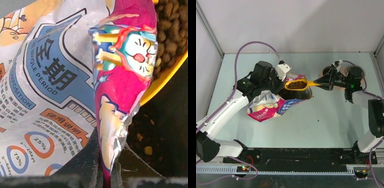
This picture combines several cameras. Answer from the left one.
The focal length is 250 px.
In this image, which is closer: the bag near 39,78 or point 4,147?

The bag near 39,78.

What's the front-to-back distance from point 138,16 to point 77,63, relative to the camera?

21mm.

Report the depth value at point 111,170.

82mm.

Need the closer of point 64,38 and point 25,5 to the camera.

Point 64,38.

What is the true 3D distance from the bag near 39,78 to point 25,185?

124mm.

